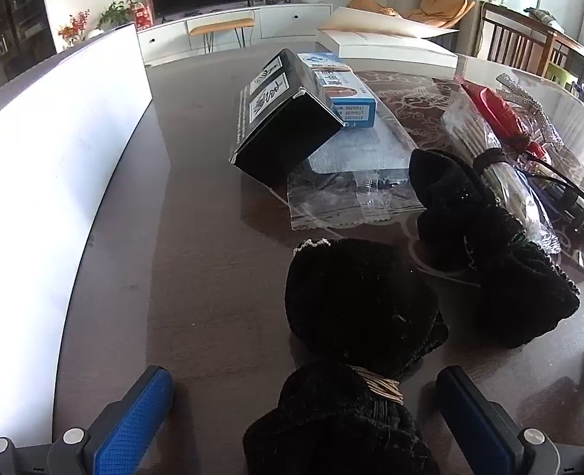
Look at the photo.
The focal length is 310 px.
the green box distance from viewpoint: Not in the image.
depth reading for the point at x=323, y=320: 10 cm.
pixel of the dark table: x=189, y=283
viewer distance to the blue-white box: 21 cm.
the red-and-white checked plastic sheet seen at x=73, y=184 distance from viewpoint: Not visible.
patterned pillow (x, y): Not in this picture.
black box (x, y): x=285, y=126
